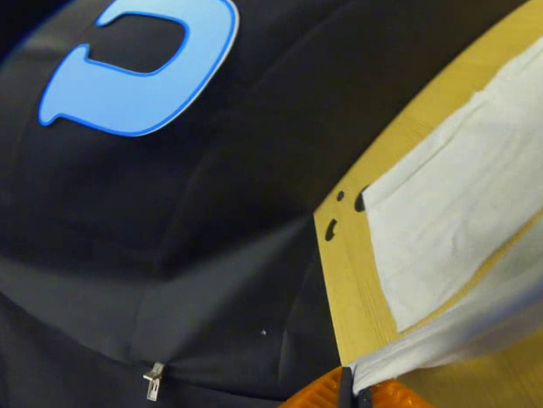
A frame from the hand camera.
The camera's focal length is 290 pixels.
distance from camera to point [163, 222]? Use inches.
21.4 inches.
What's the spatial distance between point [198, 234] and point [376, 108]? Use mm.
460 millimetres
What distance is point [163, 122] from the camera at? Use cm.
Close to 41.6 centimetres.
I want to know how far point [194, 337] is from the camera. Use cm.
It's 56.4 centimetres away.
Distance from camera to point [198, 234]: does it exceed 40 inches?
no
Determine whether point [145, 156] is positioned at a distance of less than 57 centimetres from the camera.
yes
